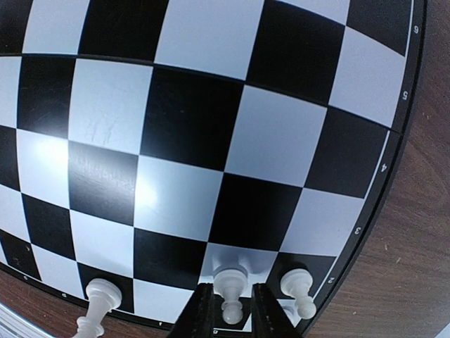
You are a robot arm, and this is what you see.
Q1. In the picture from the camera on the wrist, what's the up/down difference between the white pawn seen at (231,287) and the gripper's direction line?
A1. up by 3 mm

